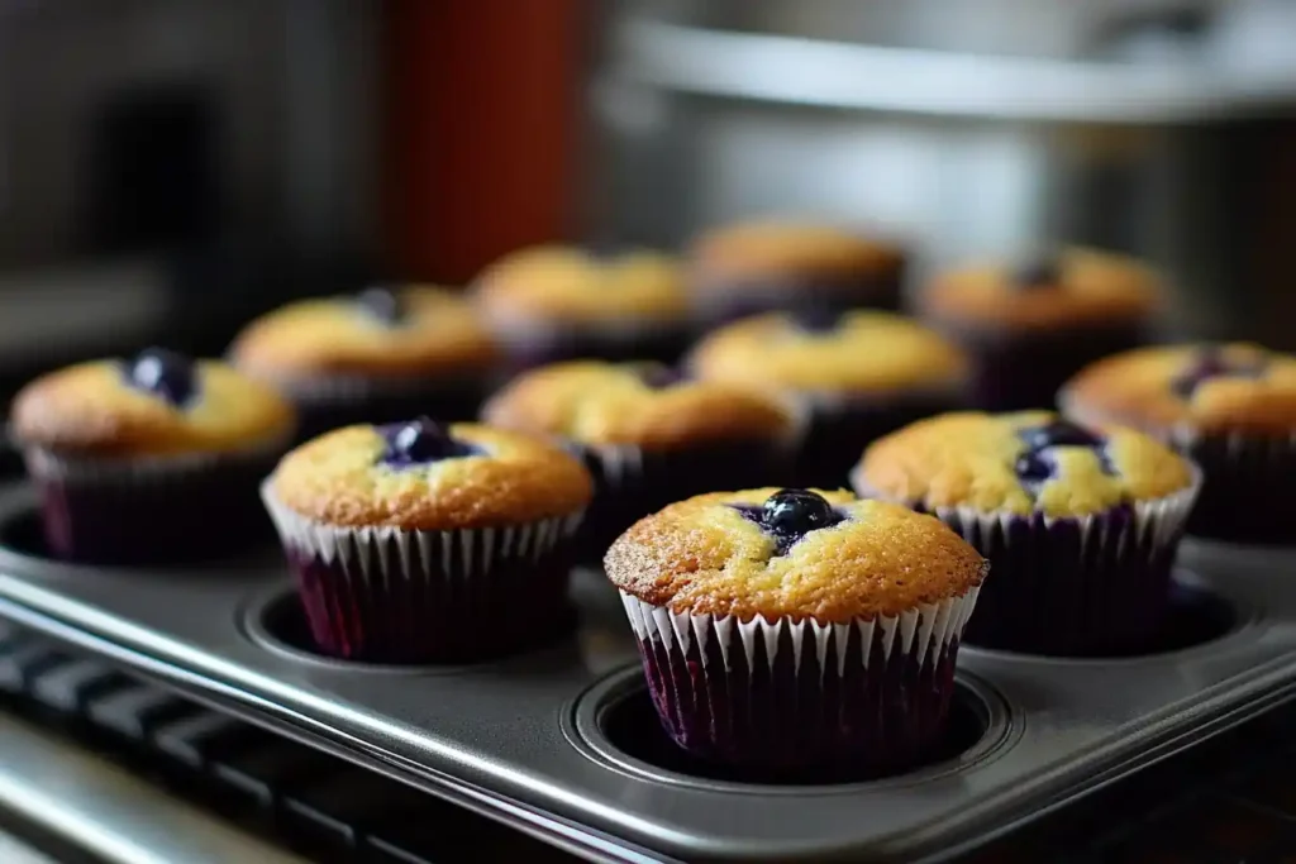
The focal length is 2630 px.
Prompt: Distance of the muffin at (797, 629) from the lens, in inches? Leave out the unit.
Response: 19.0

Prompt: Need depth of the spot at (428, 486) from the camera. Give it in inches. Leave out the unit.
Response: 21.6

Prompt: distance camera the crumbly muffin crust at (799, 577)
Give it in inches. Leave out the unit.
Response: 19.1

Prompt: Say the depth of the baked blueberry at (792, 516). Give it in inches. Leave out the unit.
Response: 19.6

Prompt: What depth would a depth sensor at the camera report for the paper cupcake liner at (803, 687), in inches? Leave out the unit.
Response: 19.2

